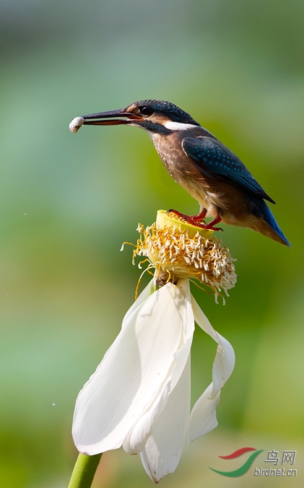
### How long is the white petal at pixel (130, 373) please?
11.8 centimetres

### Find the distance between the kingfisher at pixel (198, 166) and the white petal at pixel (130, 373).
17.5 centimetres

